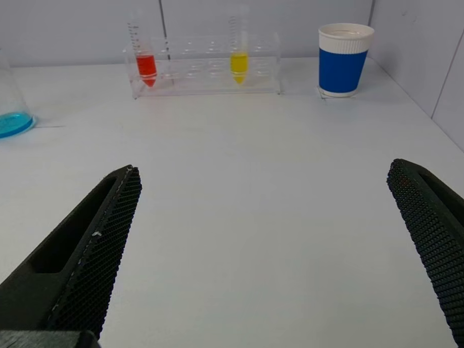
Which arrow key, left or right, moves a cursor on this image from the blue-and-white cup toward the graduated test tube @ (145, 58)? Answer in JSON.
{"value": "left"}

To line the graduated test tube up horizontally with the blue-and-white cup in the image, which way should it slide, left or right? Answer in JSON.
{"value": "right"}

